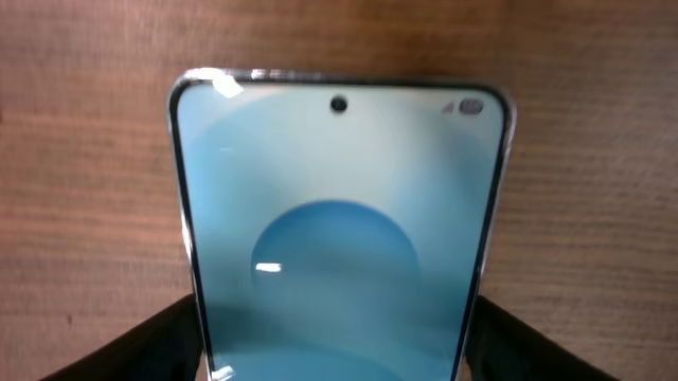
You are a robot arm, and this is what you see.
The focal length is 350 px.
What's the distance between the spot at pixel [123, 219] and the spot at pixel [172, 76]? In centimetres, please. -> 4.1 centimetres.
What's the distance from my viewpoint to the spot at pixel [123, 219]? In centimetres, please. -> 9.0 centimetres.
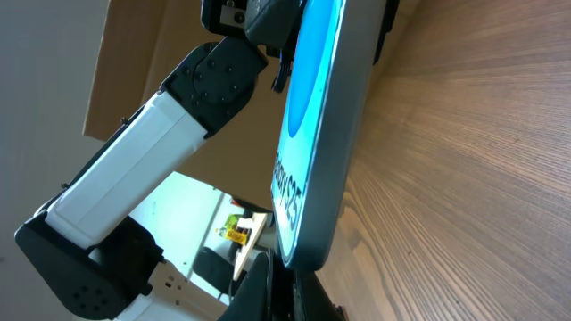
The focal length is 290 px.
What's the distance between the spot at pixel [328, 212] and the spot at pixel [521, 86]? In centimetres, please. -> 43.4 centimetres.
What's the distance from my viewpoint to the spot at pixel [521, 86]? In centimetres, please. -> 35.9 centimetres.
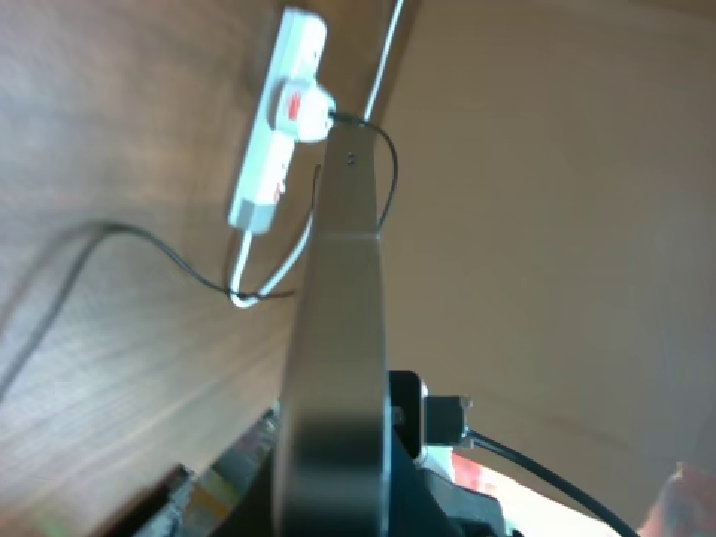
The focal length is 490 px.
What's the distance between the spot at pixel [357, 294] and the spot at pixel [476, 333]? In centimetres, please. -> 78.9 centimetres.
What's the distance from my viewpoint to the spot at pixel [492, 91]? In centimetres, please. -> 76.0 centimetres.
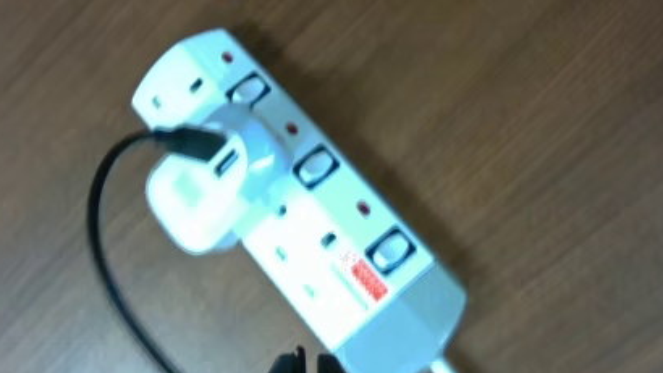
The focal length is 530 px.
What's the distance between the spot at pixel [304, 351] and the spot at pixel [359, 238]? In centimetres, please. -> 6.9 centimetres.
What's the distance from my viewpoint to the spot at pixel [662, 362]? In centimetres, please. -> 23.0 centimetres.
